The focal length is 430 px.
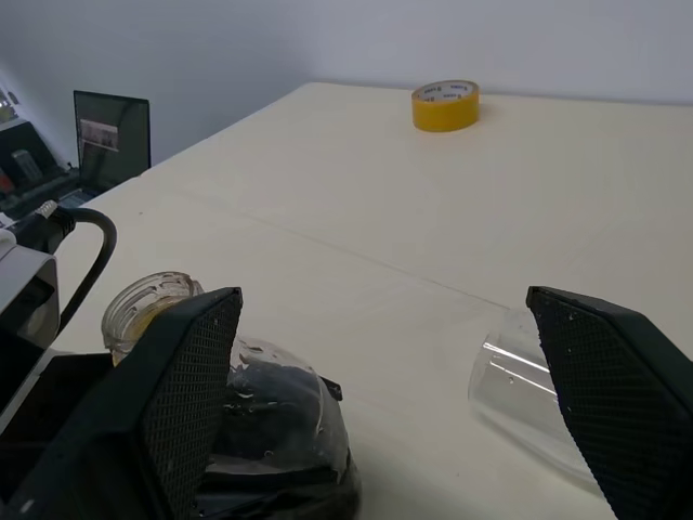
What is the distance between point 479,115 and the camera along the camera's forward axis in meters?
0.559

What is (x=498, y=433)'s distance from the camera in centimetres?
23.5

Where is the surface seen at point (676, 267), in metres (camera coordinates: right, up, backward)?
(0.240, -0.005, -0.303)

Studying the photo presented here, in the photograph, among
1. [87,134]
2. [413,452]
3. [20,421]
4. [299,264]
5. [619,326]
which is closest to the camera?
[619,326]

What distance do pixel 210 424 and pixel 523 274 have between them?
29.6 centimetres

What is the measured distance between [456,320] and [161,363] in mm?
265

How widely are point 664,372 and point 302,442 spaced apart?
0.361ft

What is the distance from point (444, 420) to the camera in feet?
0.810

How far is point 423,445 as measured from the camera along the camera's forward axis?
0.238 m

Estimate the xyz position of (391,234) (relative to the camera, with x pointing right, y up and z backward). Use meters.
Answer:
(0.047, 0.024, -0.397)

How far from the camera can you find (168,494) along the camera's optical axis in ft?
0.207

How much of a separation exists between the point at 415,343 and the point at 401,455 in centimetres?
8.0

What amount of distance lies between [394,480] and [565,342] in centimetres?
17.2

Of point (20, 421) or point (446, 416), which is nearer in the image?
point (20, 421)

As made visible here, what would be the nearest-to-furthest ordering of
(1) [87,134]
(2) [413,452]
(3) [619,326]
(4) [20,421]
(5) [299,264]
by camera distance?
(3) [619,326], (4) [20,421], (2) [413,452], (5) [299,264], (1) [87,134]

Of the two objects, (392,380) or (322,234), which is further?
(322,234)

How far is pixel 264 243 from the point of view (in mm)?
424

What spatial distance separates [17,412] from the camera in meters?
0.128

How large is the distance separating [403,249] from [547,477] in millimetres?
208

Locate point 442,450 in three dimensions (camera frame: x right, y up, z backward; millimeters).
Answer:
(56, -104, -234)

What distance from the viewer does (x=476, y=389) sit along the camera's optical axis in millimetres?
259

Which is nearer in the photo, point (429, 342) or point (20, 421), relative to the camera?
point (20, 421)

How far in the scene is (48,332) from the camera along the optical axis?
0.454ft
